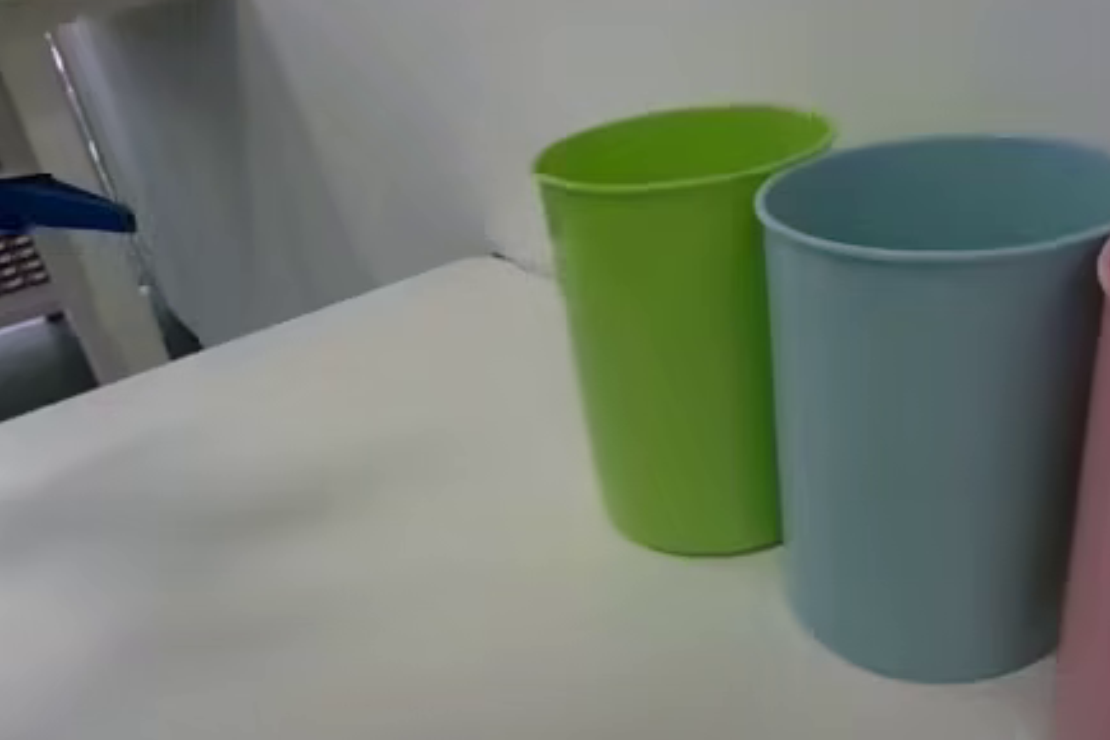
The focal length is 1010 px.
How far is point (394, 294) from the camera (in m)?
1.020
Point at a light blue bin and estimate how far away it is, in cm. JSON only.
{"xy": [942, 401], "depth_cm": 39.8}
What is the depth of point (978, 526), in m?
0.430
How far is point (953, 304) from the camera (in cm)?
37.3
